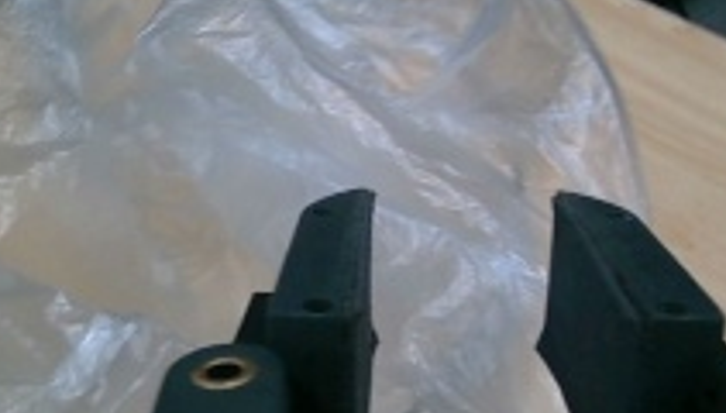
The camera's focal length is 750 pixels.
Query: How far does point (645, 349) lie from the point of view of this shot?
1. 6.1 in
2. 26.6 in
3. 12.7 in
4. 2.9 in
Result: 4.
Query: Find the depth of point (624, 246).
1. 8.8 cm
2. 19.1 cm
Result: 1.
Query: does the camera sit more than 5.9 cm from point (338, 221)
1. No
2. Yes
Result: 2.
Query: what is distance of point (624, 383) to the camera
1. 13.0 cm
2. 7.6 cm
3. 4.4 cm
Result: 2.
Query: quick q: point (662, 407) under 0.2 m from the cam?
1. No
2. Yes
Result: 2.
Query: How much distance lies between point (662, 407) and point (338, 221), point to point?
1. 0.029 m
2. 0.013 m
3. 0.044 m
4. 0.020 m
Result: 3.
